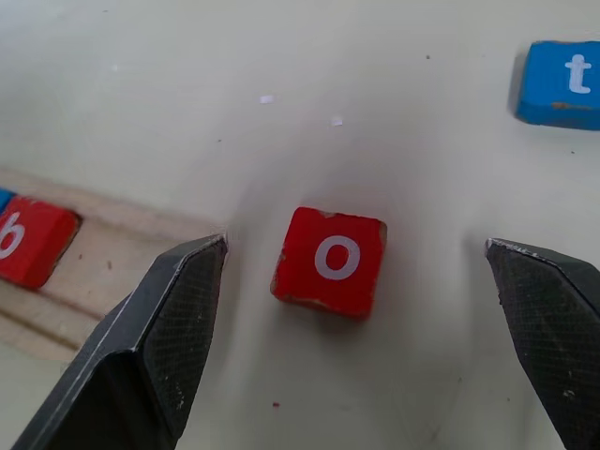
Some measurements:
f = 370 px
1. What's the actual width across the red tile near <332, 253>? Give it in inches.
1.1 inches.
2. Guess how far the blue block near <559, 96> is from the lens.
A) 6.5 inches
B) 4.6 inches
B
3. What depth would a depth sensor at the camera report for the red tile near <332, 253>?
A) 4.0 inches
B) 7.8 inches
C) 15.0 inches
A
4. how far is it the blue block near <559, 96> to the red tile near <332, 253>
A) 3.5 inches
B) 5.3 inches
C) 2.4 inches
A
